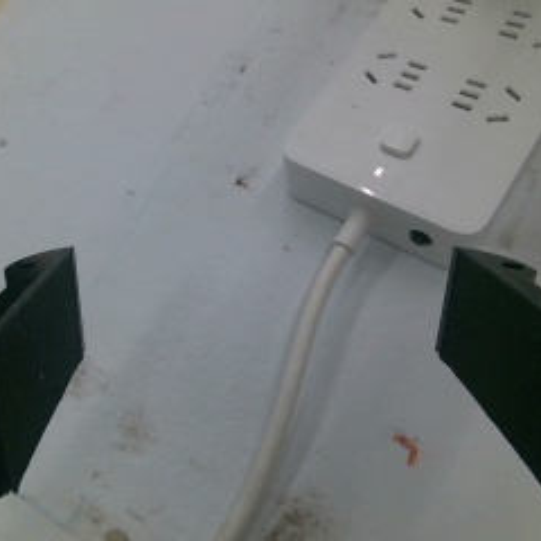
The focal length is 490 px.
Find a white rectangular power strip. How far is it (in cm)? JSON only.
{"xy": [420, 129], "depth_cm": 19.4}
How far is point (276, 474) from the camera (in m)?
0.181
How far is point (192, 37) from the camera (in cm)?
29.1
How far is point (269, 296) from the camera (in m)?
0.212
